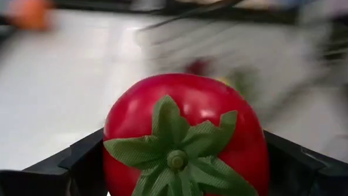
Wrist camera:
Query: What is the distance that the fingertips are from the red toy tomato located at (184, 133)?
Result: 4.6 centimetres
